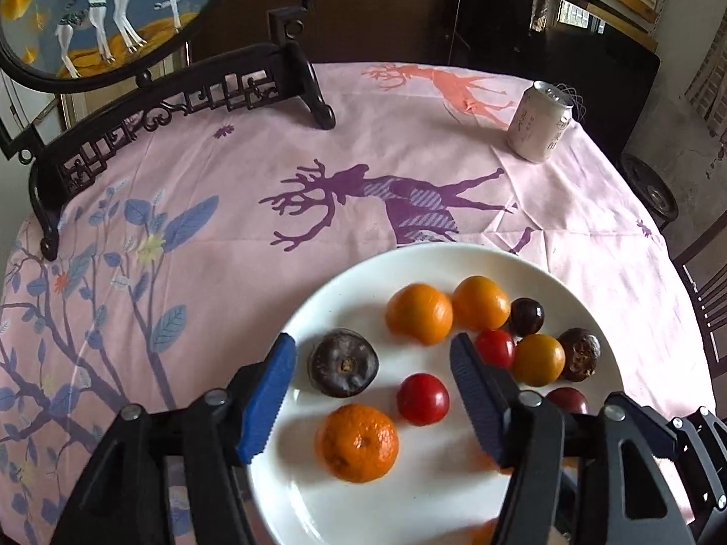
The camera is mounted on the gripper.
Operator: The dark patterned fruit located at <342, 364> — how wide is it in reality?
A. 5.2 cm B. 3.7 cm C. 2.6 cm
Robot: B
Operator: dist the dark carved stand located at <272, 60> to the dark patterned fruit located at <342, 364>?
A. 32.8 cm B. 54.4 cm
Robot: A
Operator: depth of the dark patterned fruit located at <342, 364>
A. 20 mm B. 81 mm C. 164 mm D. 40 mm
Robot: C
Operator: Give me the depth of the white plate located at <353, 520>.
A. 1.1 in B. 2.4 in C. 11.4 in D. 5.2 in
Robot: D
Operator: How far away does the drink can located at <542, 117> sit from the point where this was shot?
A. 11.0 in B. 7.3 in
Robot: A
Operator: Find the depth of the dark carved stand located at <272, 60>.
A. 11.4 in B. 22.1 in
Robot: A
